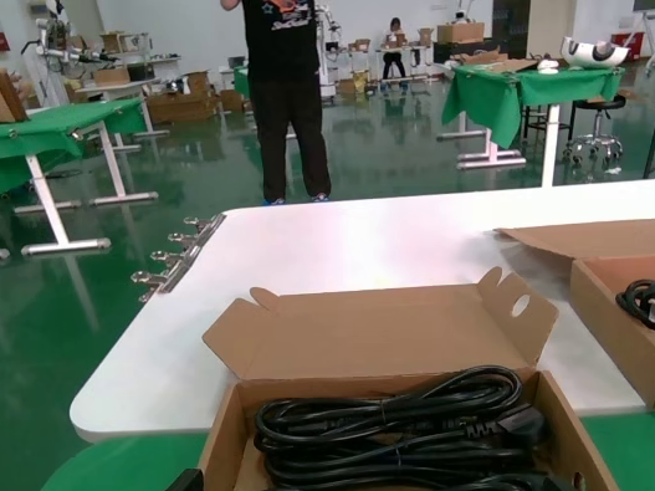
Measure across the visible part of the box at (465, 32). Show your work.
Real span ≈ 41.1 cm
Opposite edges: (438, 32), (484, 32)
Apparent span = 484 − 438 = 46 px
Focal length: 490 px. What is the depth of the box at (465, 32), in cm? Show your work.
Depth = focal length × real span / apparent span = 490 × 41.1 / 46 = 437.8 cm
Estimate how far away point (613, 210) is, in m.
0.705
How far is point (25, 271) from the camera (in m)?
2.592
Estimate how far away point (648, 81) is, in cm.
522.9
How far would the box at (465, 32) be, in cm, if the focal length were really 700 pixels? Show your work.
Depth = focal length × real span / apparent span = 700 × 41.1 / 46 = 625.4 cm
